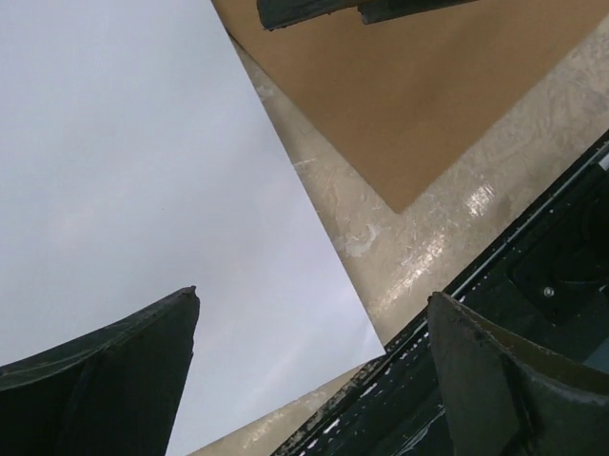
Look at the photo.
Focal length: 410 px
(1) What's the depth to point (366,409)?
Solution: It's 0.353 m away.
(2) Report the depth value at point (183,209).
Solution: The depth is 0.340 m.
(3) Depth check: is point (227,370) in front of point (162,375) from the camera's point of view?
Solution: No
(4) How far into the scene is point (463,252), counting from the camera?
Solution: Looks like 0.345 m.
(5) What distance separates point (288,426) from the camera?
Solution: Point (288,426) sits about 0.351 m away.
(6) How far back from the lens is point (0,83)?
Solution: Depth: 0.334 m.
